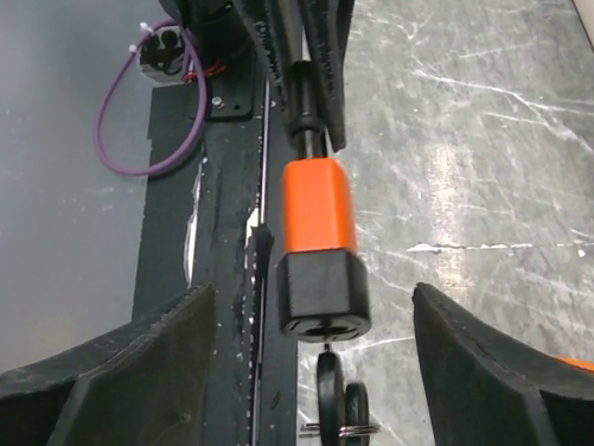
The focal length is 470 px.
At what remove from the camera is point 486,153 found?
0.45 m

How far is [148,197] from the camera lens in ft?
1.60

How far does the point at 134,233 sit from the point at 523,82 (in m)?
0.42

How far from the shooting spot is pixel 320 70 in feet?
0.45

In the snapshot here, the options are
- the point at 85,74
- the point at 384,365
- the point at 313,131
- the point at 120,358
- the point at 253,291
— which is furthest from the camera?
the point at 85,74

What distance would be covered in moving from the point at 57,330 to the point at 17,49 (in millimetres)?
364

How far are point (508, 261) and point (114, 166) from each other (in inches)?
15.92

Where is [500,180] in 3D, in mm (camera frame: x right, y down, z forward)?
(195, -40, 433)

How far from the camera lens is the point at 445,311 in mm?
113

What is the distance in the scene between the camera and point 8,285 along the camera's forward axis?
18.99 inches

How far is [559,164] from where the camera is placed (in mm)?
429

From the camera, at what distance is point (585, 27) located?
472 millimetres

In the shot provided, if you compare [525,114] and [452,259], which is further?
[525,114]

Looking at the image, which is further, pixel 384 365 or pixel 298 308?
pixel 384 365

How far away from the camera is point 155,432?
100mm

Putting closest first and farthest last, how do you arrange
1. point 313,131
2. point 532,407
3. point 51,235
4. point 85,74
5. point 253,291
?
1. point 532,407
2. point 313,131
3. point 253,291
4. point 51,235
5. point 85,74

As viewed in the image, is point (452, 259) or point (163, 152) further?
point (163, 152)

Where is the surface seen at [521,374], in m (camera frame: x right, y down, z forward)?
(0.037, 0.025, 0.073)

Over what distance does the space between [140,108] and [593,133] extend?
1.547ft

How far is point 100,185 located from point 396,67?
13.32 inches

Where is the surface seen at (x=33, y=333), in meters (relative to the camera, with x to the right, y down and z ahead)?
(-0.251, 0.106, 0.458)

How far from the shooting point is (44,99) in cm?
56.1

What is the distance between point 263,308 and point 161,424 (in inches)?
13.12
